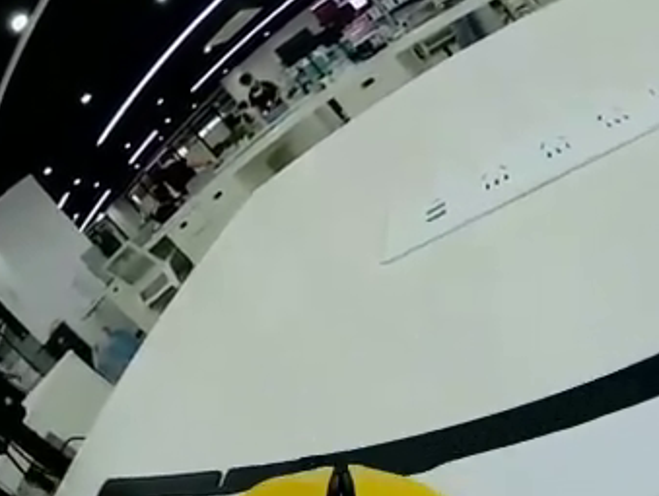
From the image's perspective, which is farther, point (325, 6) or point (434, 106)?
point (325, 6)

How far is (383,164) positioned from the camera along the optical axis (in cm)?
43.0

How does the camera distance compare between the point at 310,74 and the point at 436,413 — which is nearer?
the point at 436,413

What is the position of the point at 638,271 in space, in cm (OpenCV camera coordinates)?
(11.2, 0.5, 11.8)

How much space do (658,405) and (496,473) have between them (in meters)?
0.049

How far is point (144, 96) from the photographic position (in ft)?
16.288

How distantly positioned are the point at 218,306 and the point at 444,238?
11.24 inches

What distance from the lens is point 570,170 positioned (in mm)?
194

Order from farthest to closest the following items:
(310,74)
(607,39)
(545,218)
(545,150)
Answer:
(310,74), (607,39), (545,150), (545,218)

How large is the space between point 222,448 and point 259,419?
0.031 m

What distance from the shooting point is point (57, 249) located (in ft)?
12.527

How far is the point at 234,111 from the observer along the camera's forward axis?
17.193ft

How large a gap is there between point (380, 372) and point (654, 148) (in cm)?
18.0

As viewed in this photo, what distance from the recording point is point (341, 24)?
442.5cm

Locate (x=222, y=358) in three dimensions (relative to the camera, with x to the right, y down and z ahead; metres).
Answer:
(-0.086, 0.087, 0.312)

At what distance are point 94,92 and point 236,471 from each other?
203.57 inches

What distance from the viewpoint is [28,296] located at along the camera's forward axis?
3.436 metres

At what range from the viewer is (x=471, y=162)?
285 millimetres

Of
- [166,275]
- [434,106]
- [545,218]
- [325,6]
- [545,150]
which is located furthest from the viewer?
[325,6]

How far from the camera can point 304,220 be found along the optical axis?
463 millimetres

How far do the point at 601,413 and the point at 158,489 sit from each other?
25.2 centimetres

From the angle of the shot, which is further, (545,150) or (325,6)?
(325,6)

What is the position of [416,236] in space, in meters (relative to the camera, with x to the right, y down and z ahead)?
(0.055, -0.008, 0.255)
